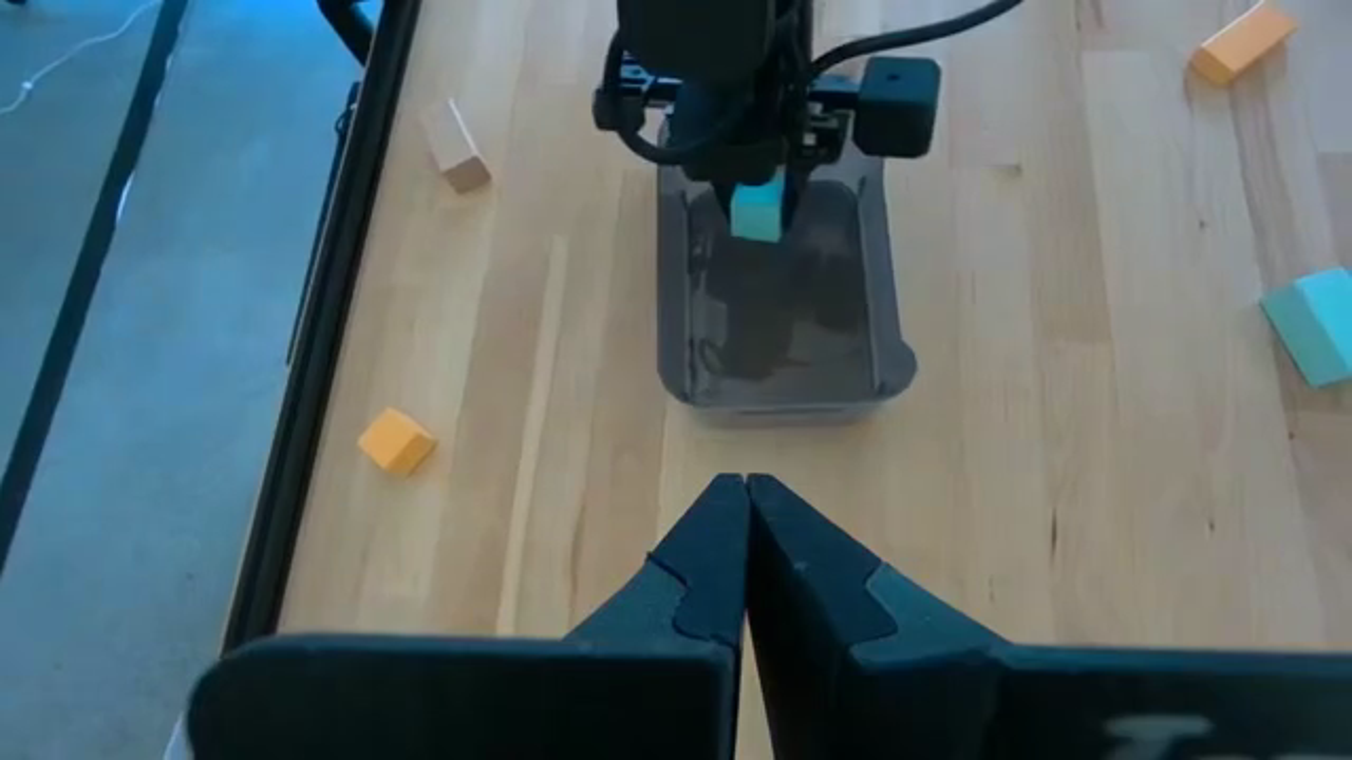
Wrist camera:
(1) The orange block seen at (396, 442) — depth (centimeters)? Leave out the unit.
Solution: 44.2
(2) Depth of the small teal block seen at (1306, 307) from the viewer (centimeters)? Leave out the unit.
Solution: 40.6
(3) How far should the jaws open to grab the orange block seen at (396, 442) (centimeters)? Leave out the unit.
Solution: 3.8
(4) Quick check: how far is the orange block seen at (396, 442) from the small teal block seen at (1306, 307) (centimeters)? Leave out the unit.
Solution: 56.7
